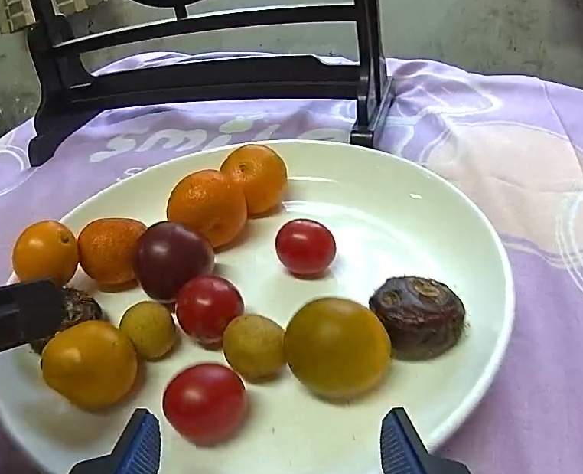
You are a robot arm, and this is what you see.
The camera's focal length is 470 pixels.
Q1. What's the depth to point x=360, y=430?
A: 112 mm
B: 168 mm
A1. B

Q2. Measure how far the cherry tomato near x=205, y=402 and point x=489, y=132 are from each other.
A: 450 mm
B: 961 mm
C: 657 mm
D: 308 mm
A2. D

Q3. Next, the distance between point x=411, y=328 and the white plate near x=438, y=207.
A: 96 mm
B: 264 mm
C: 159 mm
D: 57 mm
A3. A

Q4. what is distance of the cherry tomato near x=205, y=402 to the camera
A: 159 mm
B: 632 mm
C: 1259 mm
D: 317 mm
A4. A

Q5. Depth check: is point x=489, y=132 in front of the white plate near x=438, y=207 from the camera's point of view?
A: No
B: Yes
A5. A

